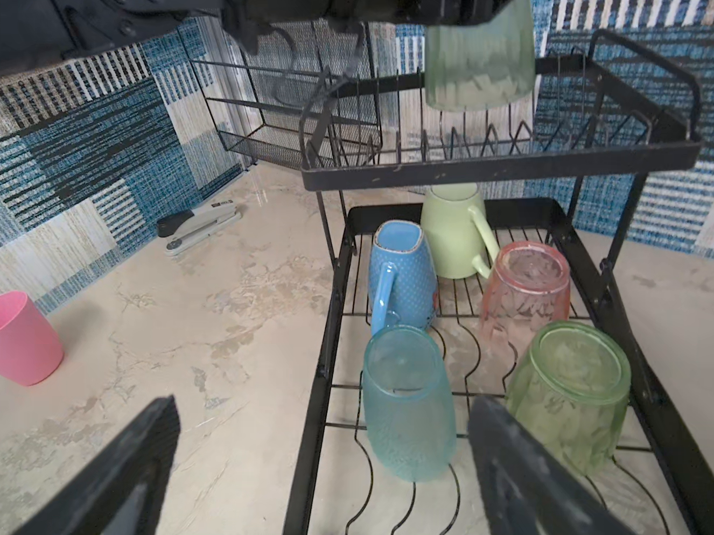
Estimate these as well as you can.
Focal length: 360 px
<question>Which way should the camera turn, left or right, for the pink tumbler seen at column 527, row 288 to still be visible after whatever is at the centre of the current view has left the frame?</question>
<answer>Right</answer>
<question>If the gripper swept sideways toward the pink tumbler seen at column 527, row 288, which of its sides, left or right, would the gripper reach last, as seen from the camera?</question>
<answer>Right</answer>
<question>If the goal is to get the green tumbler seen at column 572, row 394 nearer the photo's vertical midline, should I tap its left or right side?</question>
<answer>Right</answer>
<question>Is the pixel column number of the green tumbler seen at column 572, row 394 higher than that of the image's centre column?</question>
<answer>Yes</answer>
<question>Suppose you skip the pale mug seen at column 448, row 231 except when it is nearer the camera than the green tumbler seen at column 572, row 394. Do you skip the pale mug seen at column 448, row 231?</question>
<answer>Yes</answer>
